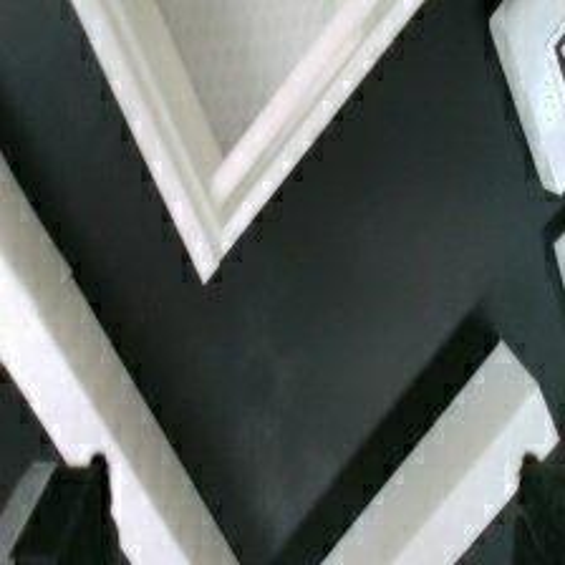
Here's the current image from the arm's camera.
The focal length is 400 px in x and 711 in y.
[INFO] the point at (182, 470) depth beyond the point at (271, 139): 75 mm
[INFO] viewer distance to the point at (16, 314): 161 mm
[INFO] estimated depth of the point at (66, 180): 182 mm
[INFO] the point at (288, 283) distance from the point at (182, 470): 78 mm
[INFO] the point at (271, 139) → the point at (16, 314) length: 113 mm
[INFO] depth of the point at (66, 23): 171 mm
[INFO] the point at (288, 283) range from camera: 194 mm
